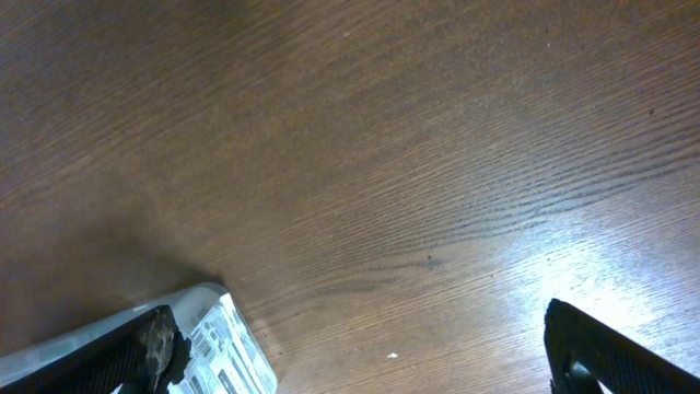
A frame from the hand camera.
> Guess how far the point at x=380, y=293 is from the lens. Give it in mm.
268 millimetres
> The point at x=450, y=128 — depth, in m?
0.234 metres
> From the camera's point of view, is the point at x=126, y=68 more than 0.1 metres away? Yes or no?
Yes
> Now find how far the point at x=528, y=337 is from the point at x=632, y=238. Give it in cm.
10.1 centimetres
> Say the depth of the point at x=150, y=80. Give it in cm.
24.6 centimetres
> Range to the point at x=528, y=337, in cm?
26.6 centimetres
